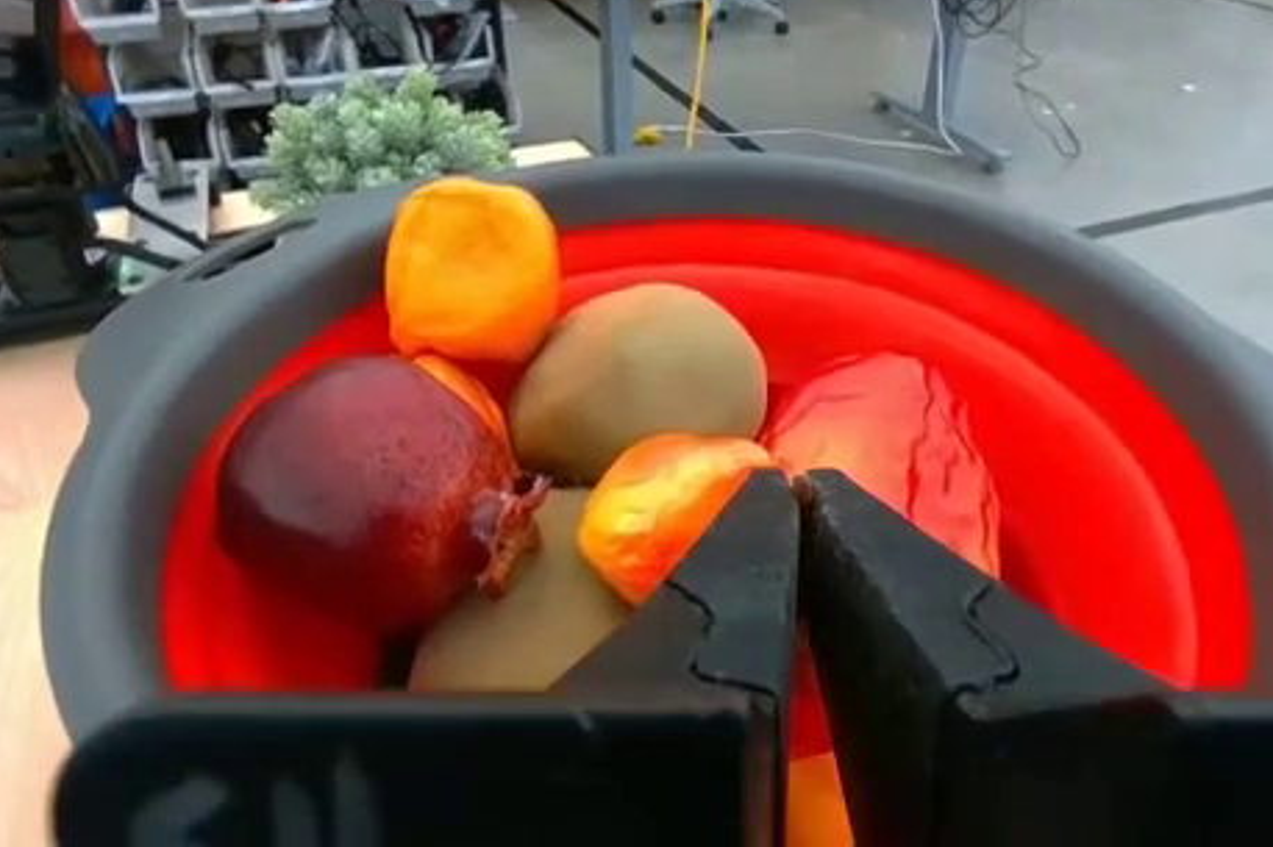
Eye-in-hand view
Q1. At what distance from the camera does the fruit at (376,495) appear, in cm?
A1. approximately 14.0 cm

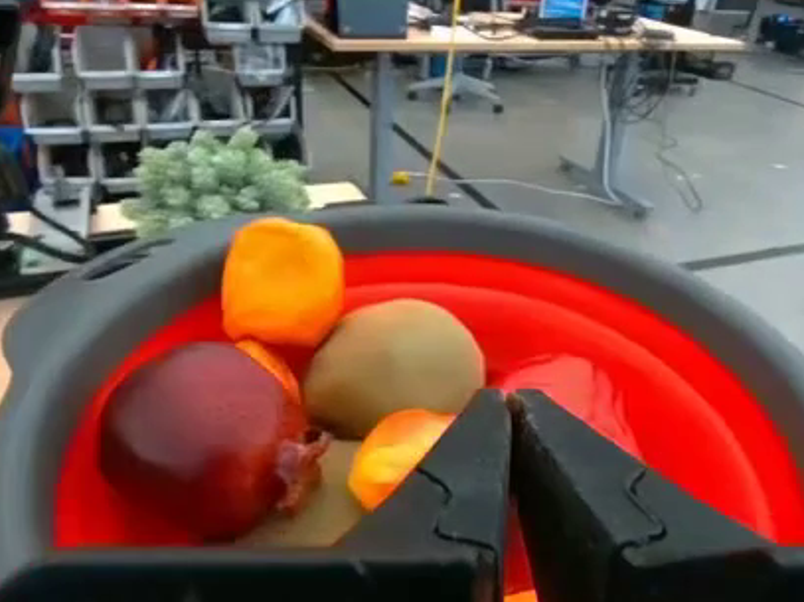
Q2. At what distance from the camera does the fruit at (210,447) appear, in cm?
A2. approximately 14.2 cm

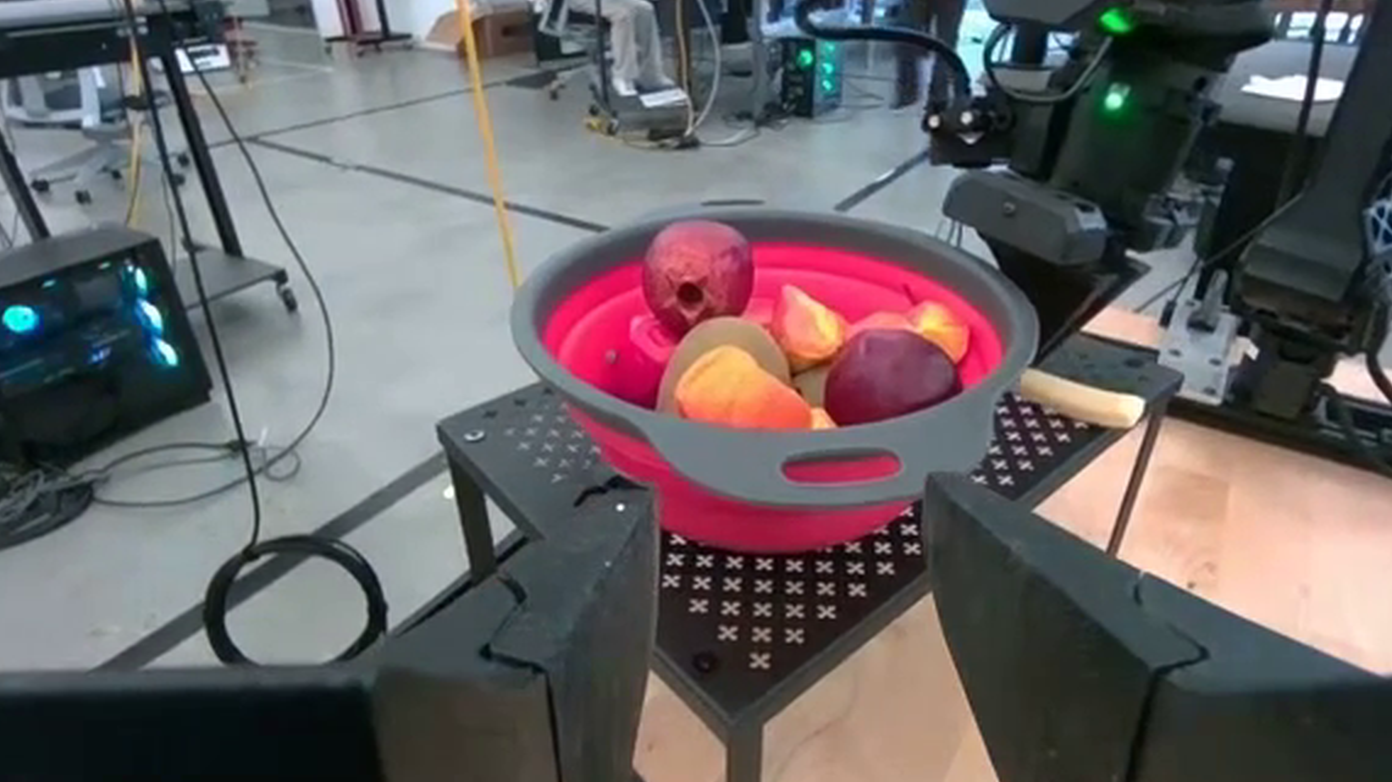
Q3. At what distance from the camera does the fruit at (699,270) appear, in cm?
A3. approximately 30.3 cm

